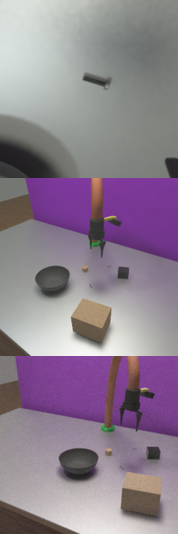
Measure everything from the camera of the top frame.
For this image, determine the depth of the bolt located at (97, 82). 12.7in
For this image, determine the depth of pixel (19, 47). 12.4in
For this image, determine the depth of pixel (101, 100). 13.4in
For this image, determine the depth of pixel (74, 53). 12.5in
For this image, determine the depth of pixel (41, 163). 14.8in
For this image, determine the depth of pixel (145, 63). 12.7in
